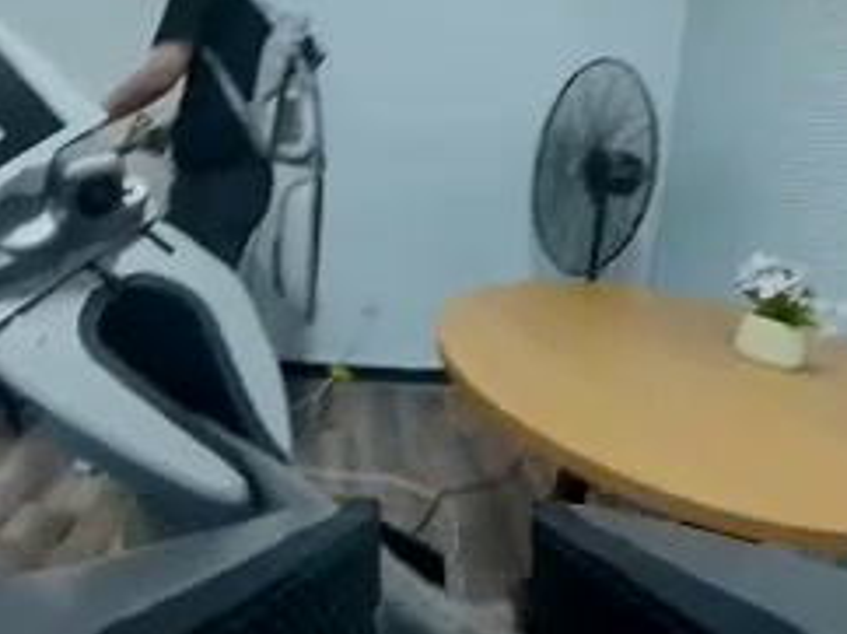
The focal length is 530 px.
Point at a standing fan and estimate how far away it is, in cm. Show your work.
Position in the image: (603, 169)
Edge pixels: (533, 161), (654, 174)
Size in the image = sqrt((654 - 533)**2 + (174 - 161)**2) = 122 px
True size ~ 43.2 cm
Distance = focal length * true size / size in the image = 530 * 43.2 / 122 = 187.7 cm
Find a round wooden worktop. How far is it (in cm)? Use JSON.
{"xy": [726, 432], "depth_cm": 57.0}
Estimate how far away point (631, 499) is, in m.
0.460
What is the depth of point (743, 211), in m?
1.546
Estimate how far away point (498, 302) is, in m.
1.016
